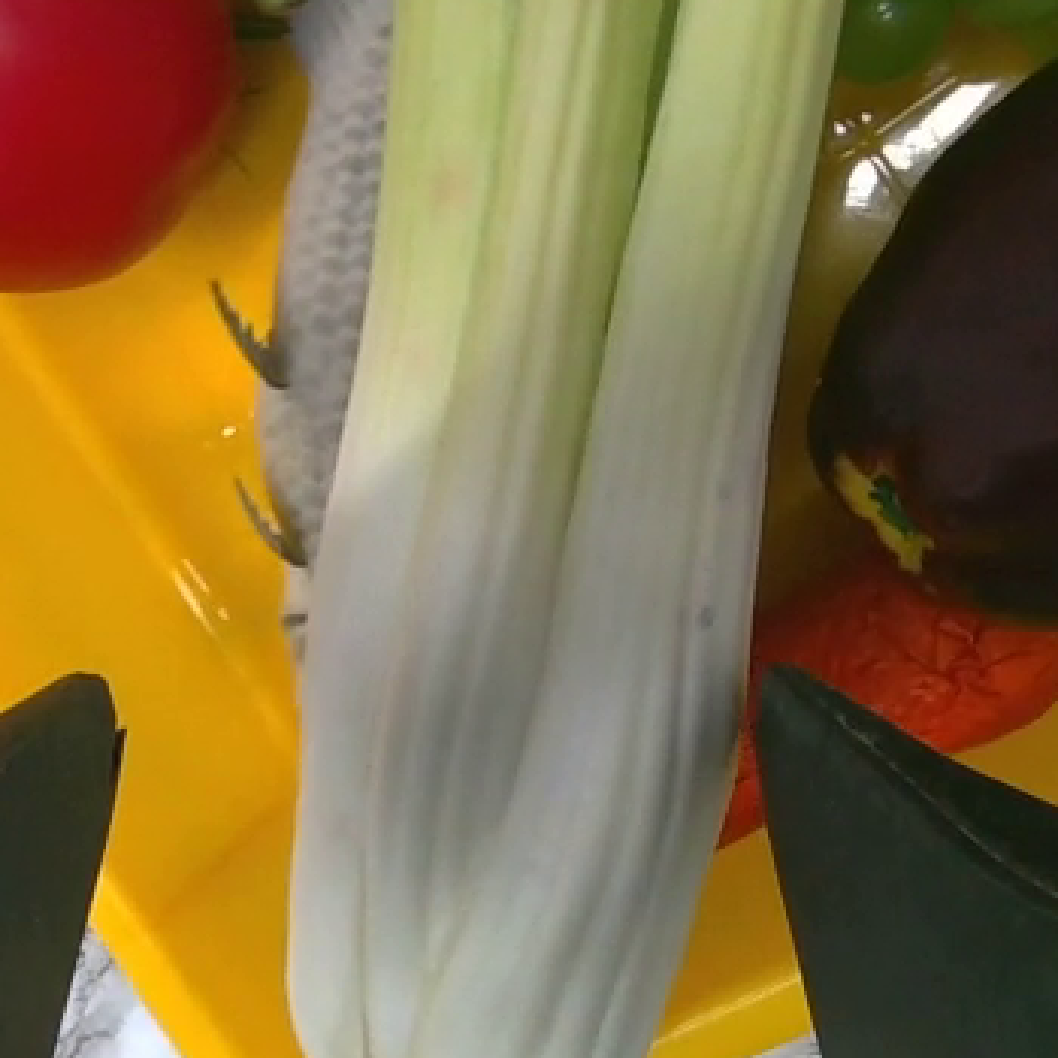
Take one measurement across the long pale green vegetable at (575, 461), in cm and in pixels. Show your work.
Actual size ≈ 5.4 cm
Edge pixels: (345, 434), (763, 484)
Size in the image = sqrt((763 - 345)^2 + (484 - 434)^2) = 421 px
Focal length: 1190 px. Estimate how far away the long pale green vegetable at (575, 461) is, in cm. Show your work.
Distance = focal length * actual size / size in the image = 1190 * 5.4 / 421 = 15.3 cm
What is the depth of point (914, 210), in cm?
14.8
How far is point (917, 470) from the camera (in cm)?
14.2
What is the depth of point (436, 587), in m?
0.15
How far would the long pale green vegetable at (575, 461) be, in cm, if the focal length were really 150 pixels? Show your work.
Distance = focal length * actual size / size in the image = 150 * 5.4 / 421 = 1.9 cm
